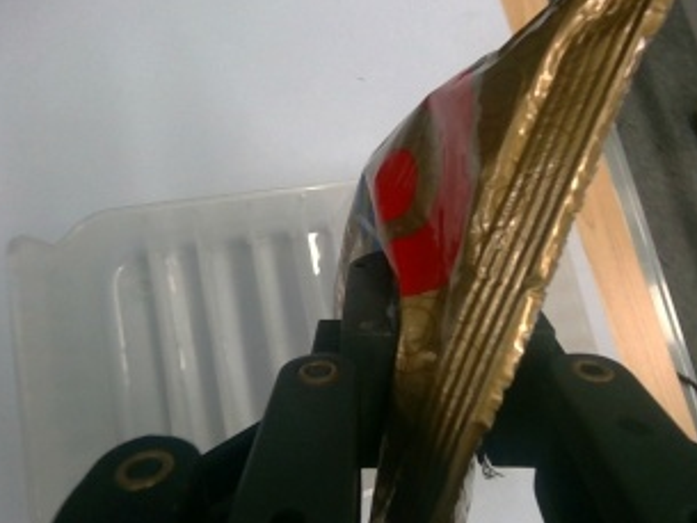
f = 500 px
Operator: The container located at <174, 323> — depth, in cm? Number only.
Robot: 28
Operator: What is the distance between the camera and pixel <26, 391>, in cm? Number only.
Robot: 19
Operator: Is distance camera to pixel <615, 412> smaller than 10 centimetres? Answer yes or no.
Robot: Yes.
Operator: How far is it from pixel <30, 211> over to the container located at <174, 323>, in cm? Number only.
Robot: 10
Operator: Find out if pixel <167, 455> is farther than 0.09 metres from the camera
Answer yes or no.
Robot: No.
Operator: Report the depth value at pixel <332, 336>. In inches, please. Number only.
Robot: 4
